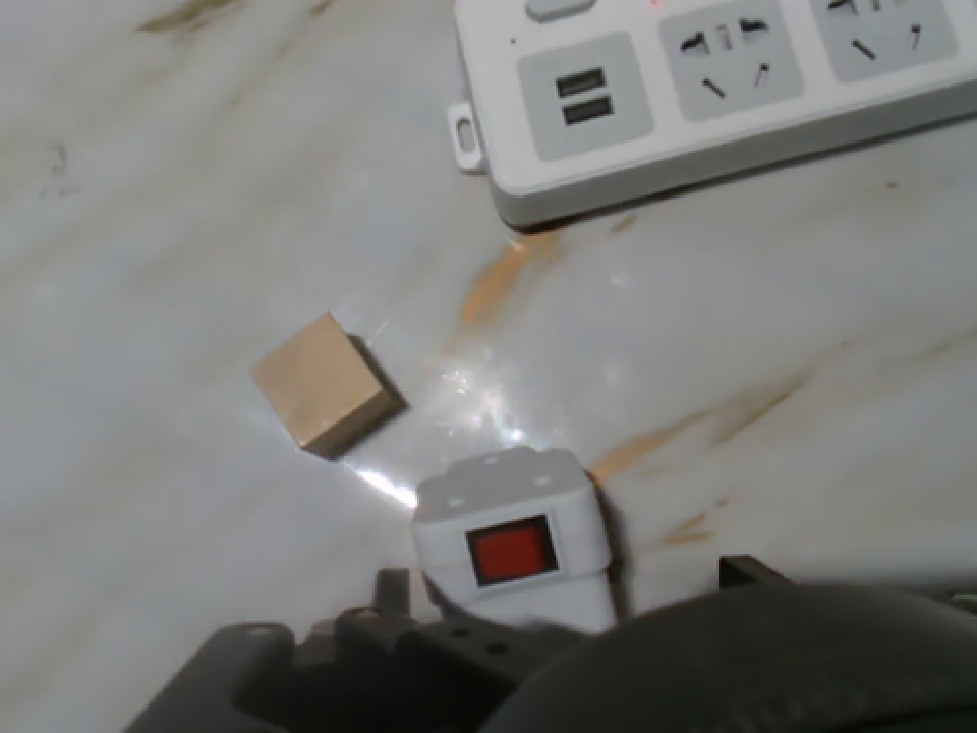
Any small tan wooden cube in view?

Yep.

